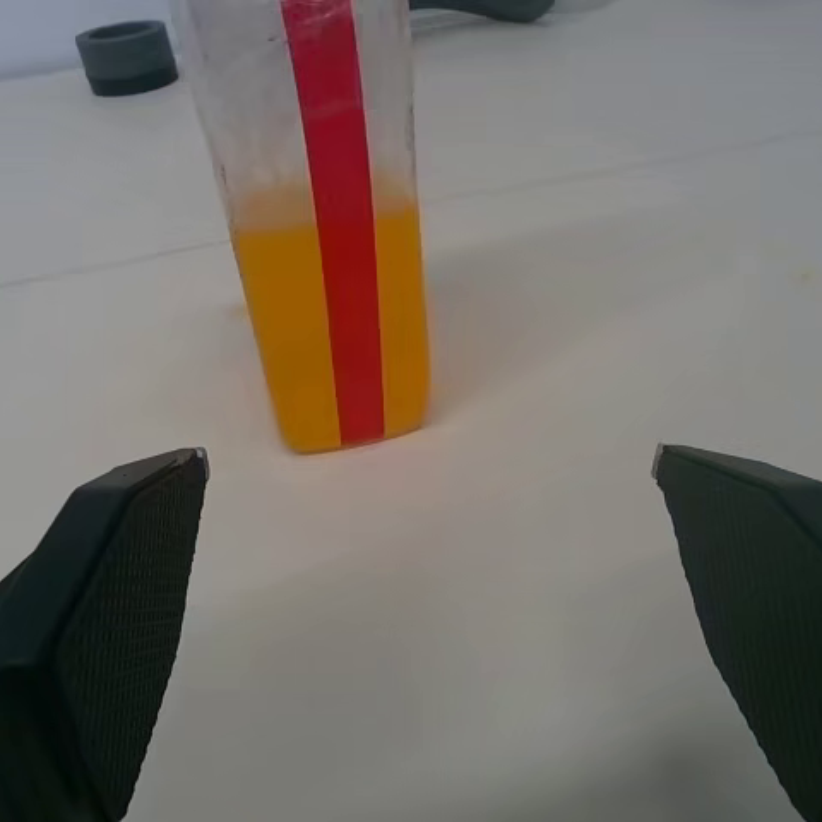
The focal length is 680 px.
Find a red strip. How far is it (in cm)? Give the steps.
Pixel: (351, 315)
Opposite edges: (318, 222), (372, 214)
Apparent size = sqrt((372 - 318)^2 + (222 - 214)^2) = 55 px
Physical size: about 1.2 cm
Distance = focal length * physical size / apparent size = 680 * 1.2 / 55 = 14.8 cm
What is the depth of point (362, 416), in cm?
17.9
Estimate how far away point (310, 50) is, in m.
0.129
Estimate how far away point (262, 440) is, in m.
0.189
